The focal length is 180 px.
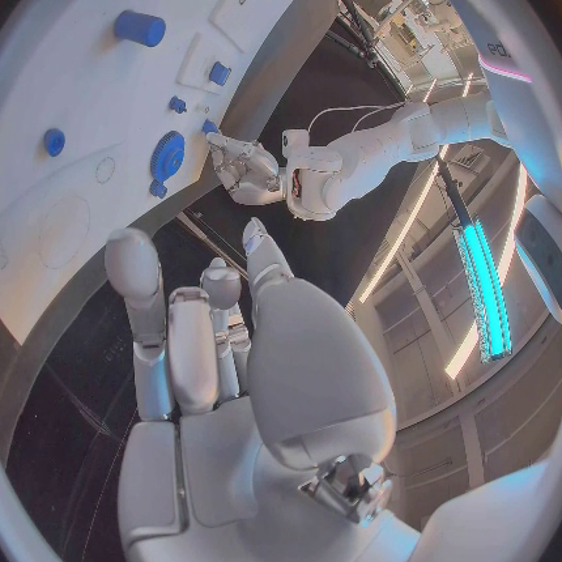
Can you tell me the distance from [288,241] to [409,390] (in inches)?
95.98

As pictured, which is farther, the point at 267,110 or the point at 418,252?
the point at 418,252

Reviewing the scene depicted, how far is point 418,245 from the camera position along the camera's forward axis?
2.800 meters

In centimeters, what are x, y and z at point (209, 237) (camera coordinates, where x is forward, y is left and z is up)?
(90.9, 38.9, 19.6)

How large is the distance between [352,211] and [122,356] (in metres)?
1.450

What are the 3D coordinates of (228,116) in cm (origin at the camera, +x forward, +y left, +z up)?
(30.0, 10.7, 27.8)

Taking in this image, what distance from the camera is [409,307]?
7.606 feet

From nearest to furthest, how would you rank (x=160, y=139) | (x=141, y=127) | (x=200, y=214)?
(x=141, y=127) → (x=160, y=139) → (x=200, y=214)

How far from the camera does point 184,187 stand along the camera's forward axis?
1.045 ft

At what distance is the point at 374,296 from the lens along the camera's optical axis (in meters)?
2.872

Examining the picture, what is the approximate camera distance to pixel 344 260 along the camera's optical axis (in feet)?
4.157

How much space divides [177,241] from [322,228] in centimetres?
89.3

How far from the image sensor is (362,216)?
119.3 centimetres

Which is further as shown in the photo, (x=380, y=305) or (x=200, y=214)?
(x=380, y=305)

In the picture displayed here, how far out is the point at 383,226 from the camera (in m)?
1.242

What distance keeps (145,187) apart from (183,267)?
0.608 meters

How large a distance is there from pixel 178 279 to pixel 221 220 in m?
0.395

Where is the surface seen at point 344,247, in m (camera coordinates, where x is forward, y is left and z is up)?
(1.237, -0.464, 0.197)

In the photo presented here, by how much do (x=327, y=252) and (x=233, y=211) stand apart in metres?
0.679

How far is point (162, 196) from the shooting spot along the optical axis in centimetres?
21.0

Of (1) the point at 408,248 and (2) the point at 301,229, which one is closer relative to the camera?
(2) the point at 301,229

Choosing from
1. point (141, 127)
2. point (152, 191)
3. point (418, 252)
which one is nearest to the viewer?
point (141, 127)

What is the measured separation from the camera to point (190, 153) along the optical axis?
254 mm
